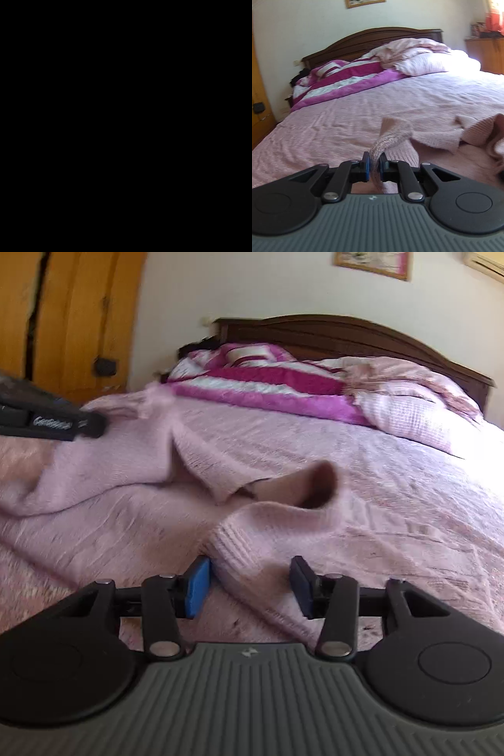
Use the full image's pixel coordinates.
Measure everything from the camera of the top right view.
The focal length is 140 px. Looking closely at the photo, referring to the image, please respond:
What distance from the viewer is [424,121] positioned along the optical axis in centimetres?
38.9

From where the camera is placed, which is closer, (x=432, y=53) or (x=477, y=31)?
(x=432, y=53)

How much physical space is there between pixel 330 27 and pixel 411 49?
1307mm

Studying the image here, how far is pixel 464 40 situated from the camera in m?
1.795

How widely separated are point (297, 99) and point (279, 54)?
101.2cm

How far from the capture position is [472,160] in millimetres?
182

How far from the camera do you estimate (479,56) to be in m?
1.609

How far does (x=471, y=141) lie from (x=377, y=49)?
5.690 feet

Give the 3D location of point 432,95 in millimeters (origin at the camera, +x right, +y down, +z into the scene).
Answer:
(246, -133, 606)

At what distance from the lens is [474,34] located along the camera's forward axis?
1656 mm

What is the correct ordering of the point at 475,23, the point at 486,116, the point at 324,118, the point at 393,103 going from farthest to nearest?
the point at 475,23 > the point at 324,118 > the point at 393,103 > the point at 486,116

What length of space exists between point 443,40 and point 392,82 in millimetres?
1555

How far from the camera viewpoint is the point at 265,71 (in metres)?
1.769

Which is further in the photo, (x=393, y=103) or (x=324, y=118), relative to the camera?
(x=324, y=118)

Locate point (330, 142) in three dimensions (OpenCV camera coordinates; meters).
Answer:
(-0.144, 0.052, 0.425)

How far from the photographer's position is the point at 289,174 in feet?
0.981

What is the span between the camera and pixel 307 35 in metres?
1.640
